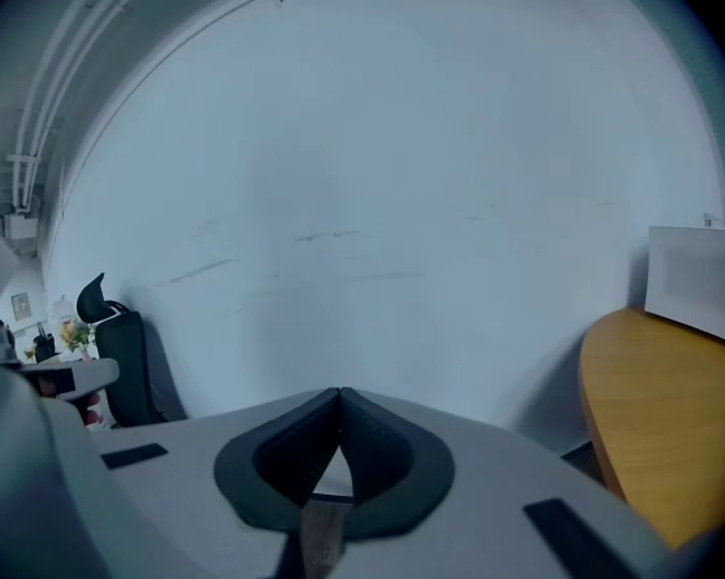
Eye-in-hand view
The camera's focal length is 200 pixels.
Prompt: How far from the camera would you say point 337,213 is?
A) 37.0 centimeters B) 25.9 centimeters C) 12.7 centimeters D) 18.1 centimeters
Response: A

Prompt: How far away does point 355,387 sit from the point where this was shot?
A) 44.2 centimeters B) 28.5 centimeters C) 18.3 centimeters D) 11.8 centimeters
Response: A

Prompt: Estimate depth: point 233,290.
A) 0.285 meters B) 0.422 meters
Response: B

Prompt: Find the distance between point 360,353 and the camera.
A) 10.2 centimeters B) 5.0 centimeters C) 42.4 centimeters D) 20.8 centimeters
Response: C

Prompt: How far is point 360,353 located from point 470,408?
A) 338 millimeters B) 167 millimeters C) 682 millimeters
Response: A

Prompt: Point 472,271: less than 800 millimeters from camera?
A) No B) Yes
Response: B

